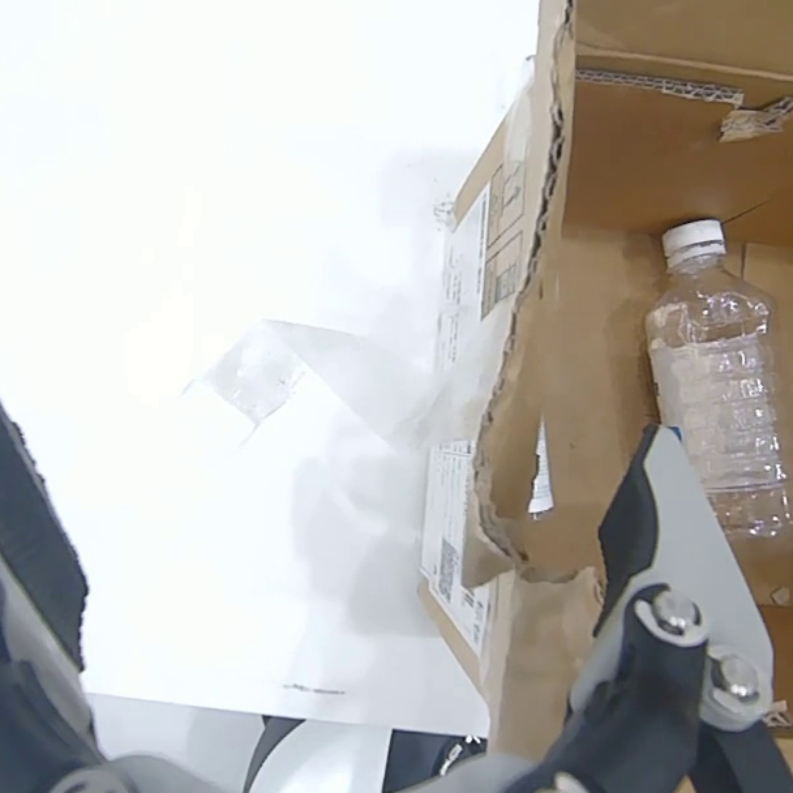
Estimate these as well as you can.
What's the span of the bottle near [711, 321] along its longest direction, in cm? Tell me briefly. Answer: Best guess, 18.0 cm.
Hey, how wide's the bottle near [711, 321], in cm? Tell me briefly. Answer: Best guess: 6.3 cm.
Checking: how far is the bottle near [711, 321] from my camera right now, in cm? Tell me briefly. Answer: The camera is 33.2 cm from the bottle near [711, 321].
